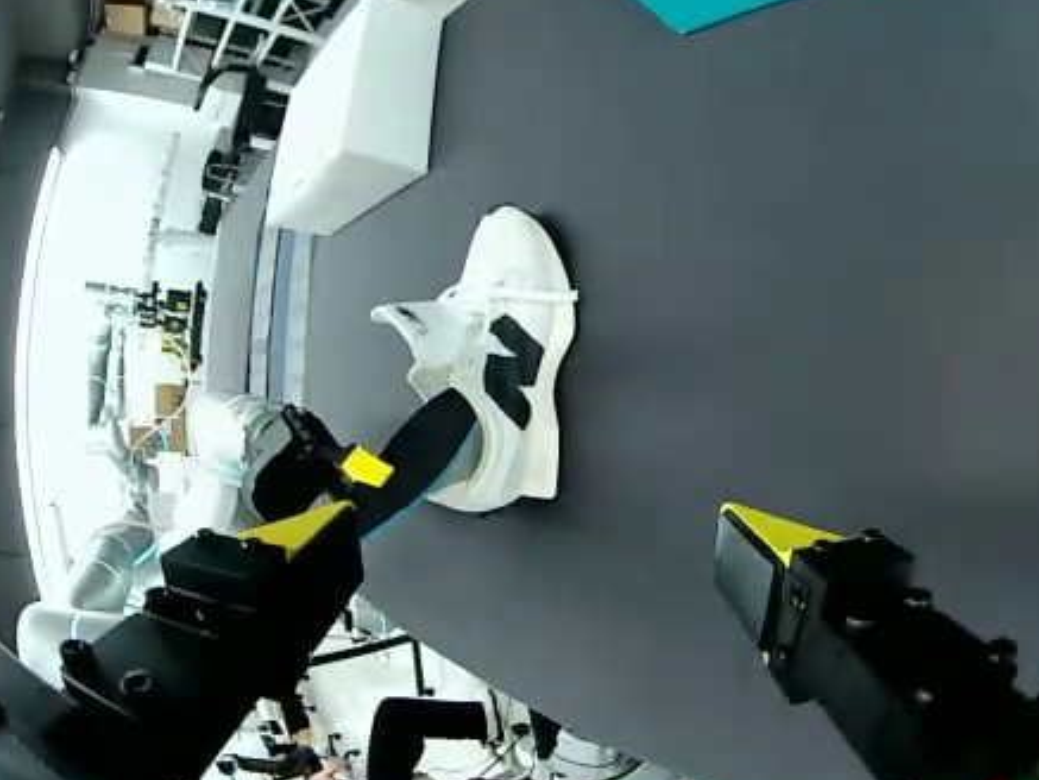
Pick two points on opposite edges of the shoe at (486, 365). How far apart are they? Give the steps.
Real span ≈ 14.7 cm
Edge pixels: (415, 388), (571, 338)
Apparent span = √((571 − 415)² + (388 − 338)²) = 164 px
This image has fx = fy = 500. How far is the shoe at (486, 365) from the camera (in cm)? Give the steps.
Distance = focal length × real span ÷ apparent span = 500 × 14.7 ÷ 164 = 44.8 cm
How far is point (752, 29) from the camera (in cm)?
34.4
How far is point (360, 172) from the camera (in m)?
0.656
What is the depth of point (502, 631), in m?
0.495
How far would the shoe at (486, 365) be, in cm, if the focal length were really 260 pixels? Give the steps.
Distance = focal length × real span ÷ apparent span = 260 × 14.7 ÷ 164 = 23.3 cm
